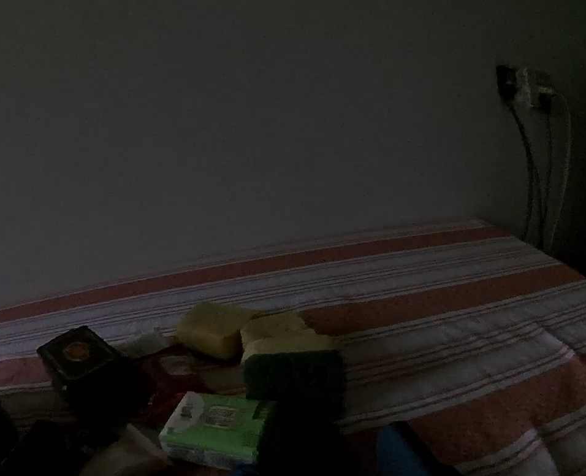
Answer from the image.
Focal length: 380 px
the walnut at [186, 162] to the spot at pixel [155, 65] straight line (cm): not in the image
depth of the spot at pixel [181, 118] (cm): 44.7
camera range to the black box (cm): 23.7
